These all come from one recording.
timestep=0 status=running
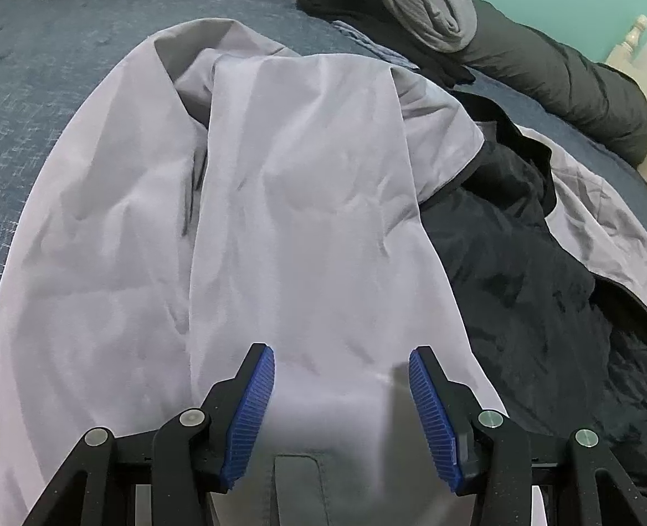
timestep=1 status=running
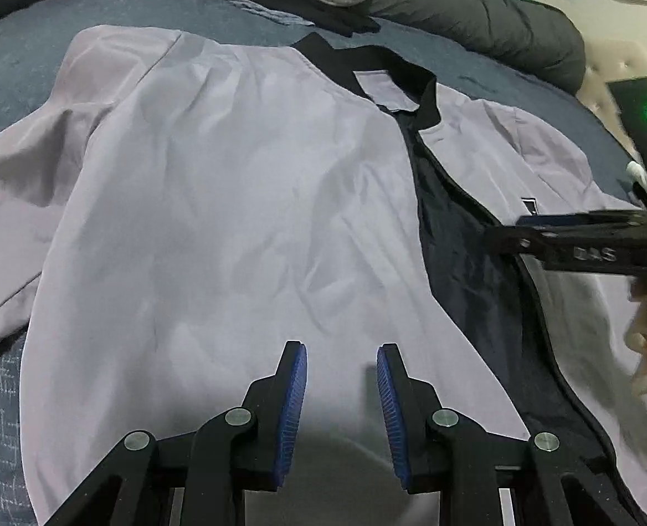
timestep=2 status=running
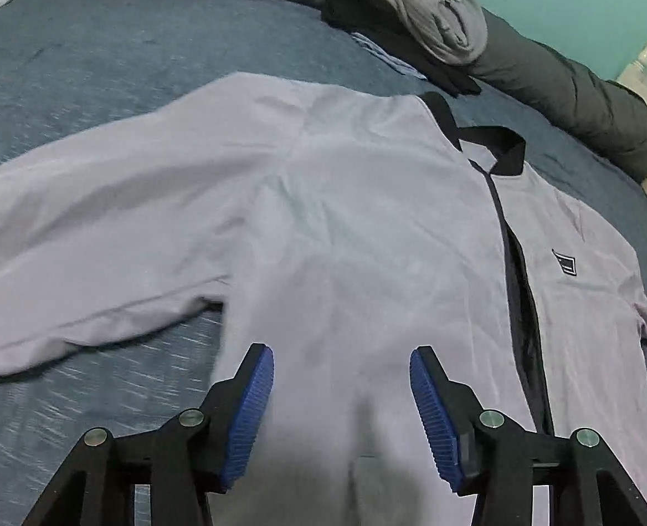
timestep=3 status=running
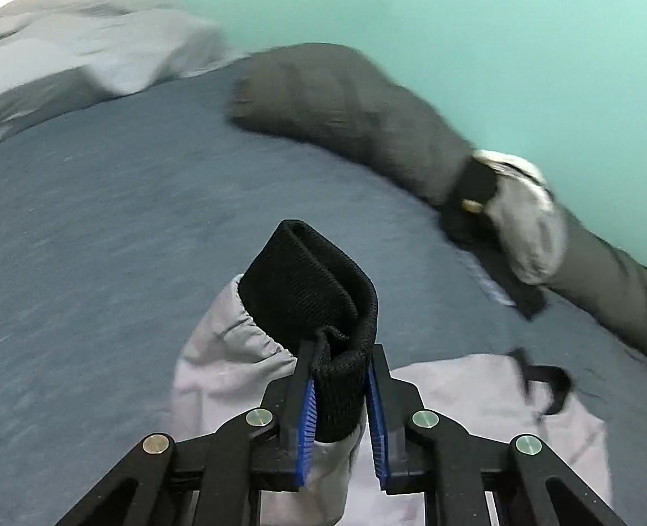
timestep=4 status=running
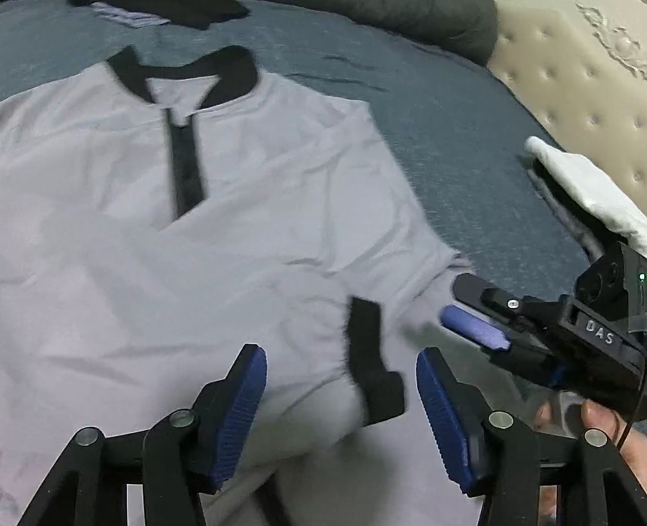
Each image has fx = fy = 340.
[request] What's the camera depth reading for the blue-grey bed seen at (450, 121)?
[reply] Relative to the camera, the blue-grey bed seen at (450, 121) sits at a depth of 55.0 centimetres.
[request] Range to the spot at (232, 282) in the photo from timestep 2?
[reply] From where the picture was taken, the spot at (232, 282) in the photo from timestep 2 is about 17.5 centimetres away.
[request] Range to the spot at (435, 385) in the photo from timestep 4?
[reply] The distance between the camera and the spot at (435, 385) in the photo from timestep 4 comes out to 9.1 centimetres.
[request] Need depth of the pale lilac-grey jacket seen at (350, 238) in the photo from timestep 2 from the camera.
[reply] Looking through the camera, the pale lilac-grey jacket seen at (350, 238) in the photo from timestep 2 is about 21.8 centimetres away.
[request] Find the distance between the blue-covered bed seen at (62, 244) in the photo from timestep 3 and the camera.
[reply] The blue-covered bed seen at (62, 244) in the photo from timestep 3 is at a depth of 32.3 centimetres.
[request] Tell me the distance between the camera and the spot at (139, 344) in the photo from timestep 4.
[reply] The distance from the camera to the spot at (139, 344) in the photo from timestep 4 is 18.1 centimetres.
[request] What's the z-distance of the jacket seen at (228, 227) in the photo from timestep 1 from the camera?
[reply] The distance between the lens and the jacket seen at (228, 227) in the photo from timestep 1 is 14.7 centimetres.
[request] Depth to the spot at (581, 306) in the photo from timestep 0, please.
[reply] The image puts the spot at (581, 306) in the photo from timestep 0 at a depth of 22.3 centimetres.
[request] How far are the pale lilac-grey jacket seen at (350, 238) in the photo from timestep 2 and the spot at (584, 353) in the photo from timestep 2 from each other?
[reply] As the crow flies, the pale lilac-grey jacket seen at (350, 238) in the photo from timestep 2 to the spot at (584, 353) in the photo from timestep 2 is 25.0 centimetres.
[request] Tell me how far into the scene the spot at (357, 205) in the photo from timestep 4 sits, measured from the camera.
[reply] The estimated depth of the spot at (357, 205) in the photo from timestep 4 from the camera is 29.9 centimetres.
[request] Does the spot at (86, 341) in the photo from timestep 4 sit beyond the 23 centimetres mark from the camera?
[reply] no
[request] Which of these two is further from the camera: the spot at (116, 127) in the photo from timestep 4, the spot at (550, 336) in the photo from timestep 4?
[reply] Of the spot at (116, 127) in the photo from timestep 4 and the spot at (550, 336) in the photo from timestep 4, the one farther from the camera is the spot at (116, 127) in the photo from timestep 4.
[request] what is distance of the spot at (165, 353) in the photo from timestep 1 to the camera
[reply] The distance between the lens and the spot at (165, 353) in the photo from timestep 1 is 10.7 centimetres.
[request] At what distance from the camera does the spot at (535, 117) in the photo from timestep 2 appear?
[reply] The range from the camera to the spot at (535, 117) in the photo from timestep 2 is 68.1 centimetres.
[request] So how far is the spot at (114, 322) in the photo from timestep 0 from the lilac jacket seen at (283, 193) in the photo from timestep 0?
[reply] The real-world distance between the spot at (114, 322) in the photo from timestep 0 and the lilac jacket seen at (283, 193) in the photo from timestep 0 is approximately 8.1 centimetres.
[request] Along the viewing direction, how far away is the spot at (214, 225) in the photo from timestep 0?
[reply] The spot at (214, 225) in the photo from timestep 0 sits 12.3 centimetres from the camera.
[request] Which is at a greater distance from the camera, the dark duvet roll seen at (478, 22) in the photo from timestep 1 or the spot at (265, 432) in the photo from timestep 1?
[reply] Between the spot at (265, 432) in the photo from timestep 1 and the dark duvet roll seen at (478, 22) in the photo from timestep 1, the one that lies farther from the camera is the dark duvet roll seen at (478, 22) in the photo from timestep 1.
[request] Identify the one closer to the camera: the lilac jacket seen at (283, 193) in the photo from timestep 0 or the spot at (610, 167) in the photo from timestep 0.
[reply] Between the lilac jacket seen at (283, 193) in the photo from timestep 0 and the spot at (610, 167) in the photo from timestep 0, the one more in the foreground is the lilac jacket seen at (283, 193) in the photo from timestep 0.
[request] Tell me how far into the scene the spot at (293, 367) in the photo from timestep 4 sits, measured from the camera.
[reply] The scene depth at the spot at (293, 367) in the photo from timestep 4 is 20.5 centimetres.
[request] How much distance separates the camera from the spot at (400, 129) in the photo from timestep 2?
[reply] The spot at (400, 129) in the photo from timestep 2 appears at a camera distance of 31.4 centimetres.
